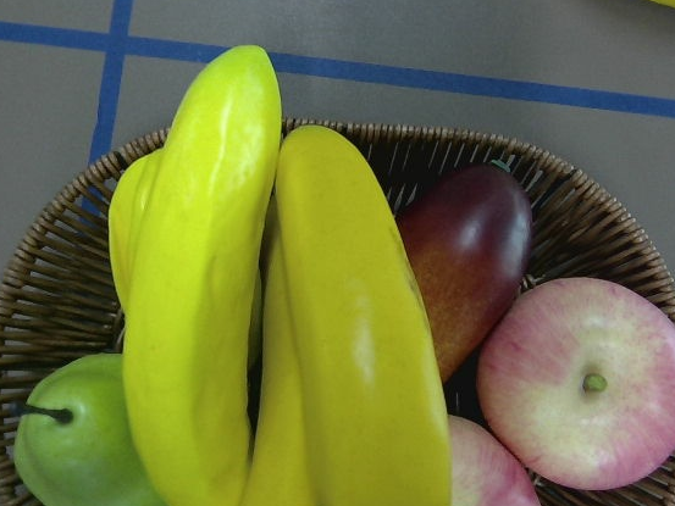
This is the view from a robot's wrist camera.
Could you estimate how far the green pear is from the camera, in cm? Number only. Answer: 19.5
What's nearer the camera in this picture, the dark red fruit or the spot at 408,444? Answer: spot at 408,444
How far does the wicker basket seen at 43,288 lie from the point of view of this shot, in cm? Number only. Answer: 25.7
